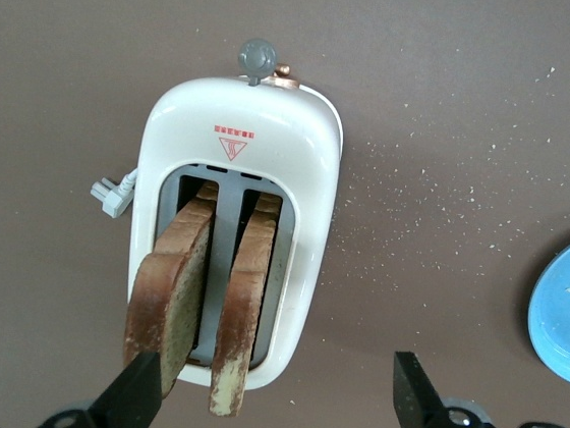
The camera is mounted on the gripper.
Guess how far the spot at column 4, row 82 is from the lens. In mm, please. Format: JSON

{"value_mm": 405}

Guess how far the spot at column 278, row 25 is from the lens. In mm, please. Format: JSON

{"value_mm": 361}

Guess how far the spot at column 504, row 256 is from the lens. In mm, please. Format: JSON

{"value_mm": 404}

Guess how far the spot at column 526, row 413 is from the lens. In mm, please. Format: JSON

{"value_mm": 462}

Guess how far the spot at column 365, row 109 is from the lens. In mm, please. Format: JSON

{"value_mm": 374}

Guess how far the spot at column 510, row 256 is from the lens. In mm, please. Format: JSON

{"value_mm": 403}

